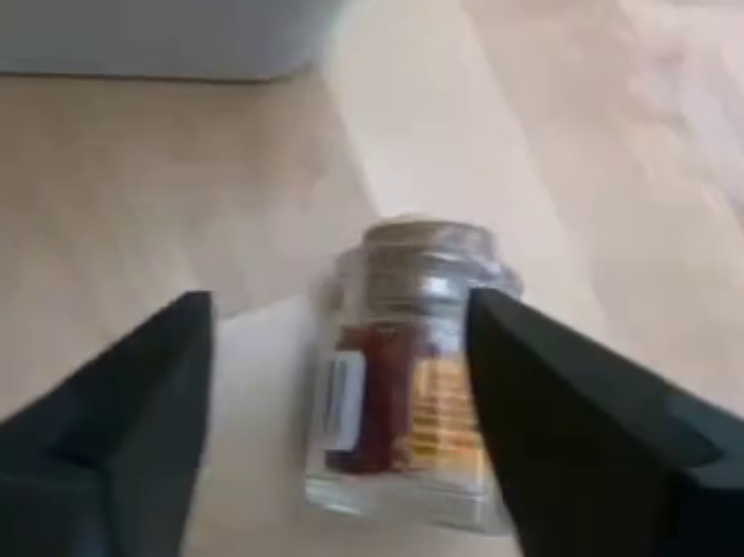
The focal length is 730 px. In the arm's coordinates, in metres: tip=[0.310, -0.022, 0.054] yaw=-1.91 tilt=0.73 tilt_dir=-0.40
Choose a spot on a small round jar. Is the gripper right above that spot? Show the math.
Small round jar: at (412, 374)
Going straight down, the gripper lands at: (308, 370)
Offset right in the image: about 0.016 m
Offset up in the image: about -0.005 m
Image right, in the arm's axes = (cos(yaw), sin(yaw)) = (cos(-1.91), sin(-1.91)) = (-0.333, -0.943)
Image up, in the arm's axes = (-sin(yaw), cos(yaw)) = (0.943, -0.333)
Move = offset right * image right + offset up * image up = 0.016 * (-0.333, -0.943) + (-0.005) * (0.943, -0.333) = (-0.010, -0.013) m
Goal = tip + move = (0.310, -0.022) + (-0.010, -0.013) = (0.300, -0.035) m
Length of the move = sqrt((-0.010)^2 + (-0.013)^2) = 0.016 m
Lined up (within 0.02 m)? 0.016 < 0.02, so yes
